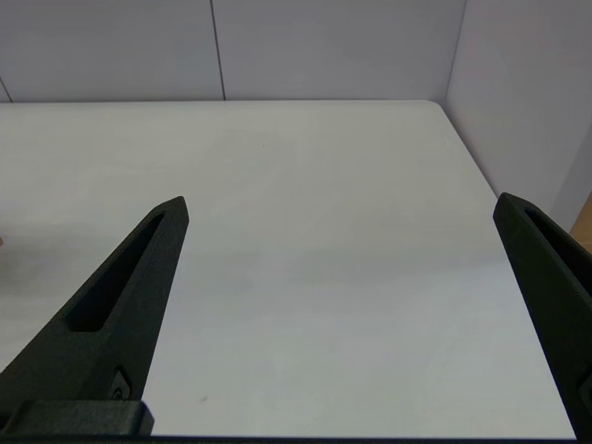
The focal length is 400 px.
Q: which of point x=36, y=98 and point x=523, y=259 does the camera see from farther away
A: point x=36, y=98
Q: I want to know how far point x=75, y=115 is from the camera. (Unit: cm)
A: 65.3 centimetres
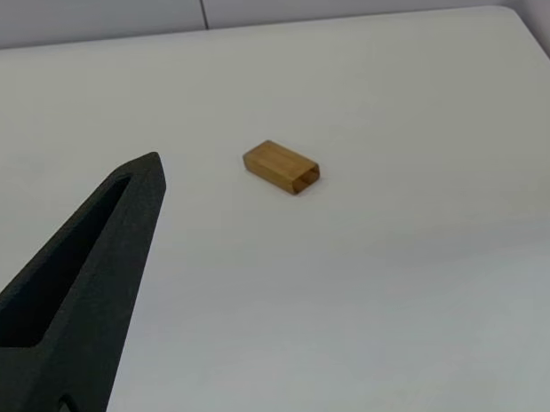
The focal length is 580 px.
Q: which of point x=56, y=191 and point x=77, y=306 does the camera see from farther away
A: point x=56, y=191
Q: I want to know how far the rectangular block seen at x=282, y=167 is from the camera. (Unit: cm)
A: 43.1 centimetres
